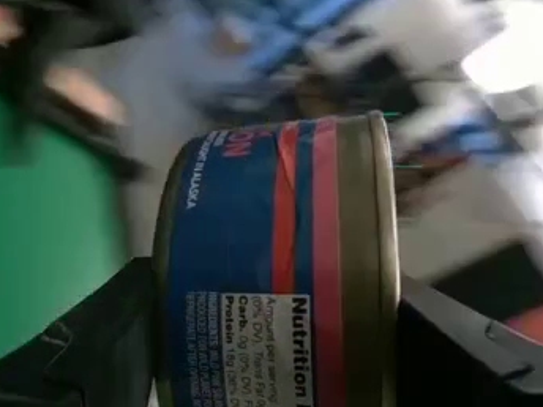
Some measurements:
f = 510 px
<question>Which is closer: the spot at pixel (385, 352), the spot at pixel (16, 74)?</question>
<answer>The spot at pixel (385, 352)</answer>
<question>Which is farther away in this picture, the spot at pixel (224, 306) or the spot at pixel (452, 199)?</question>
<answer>The spot at pixel (452, 199)</answer>
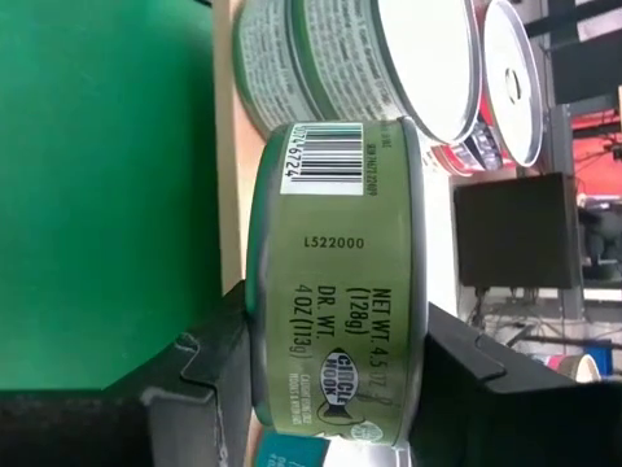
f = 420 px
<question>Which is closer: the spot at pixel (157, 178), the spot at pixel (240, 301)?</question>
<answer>The spot at pixel (240, 301)</answer>
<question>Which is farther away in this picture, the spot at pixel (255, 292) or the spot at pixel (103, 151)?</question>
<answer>The spot at pixel (103, 151)</answer>
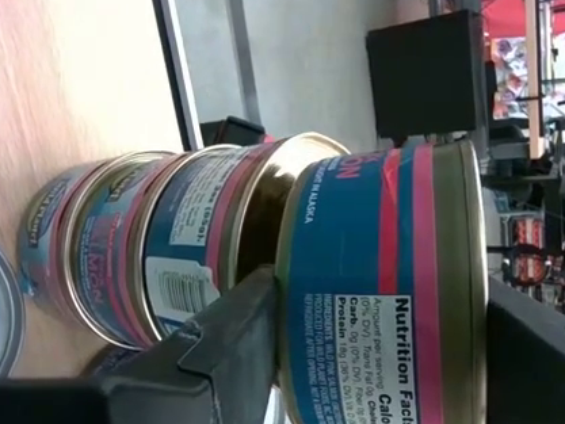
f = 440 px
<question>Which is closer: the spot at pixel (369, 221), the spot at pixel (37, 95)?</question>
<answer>The spot at pixel (369, 221)</answer>
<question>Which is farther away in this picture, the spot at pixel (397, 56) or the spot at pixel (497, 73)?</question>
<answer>The spot at pixel (497, 73)</answer>
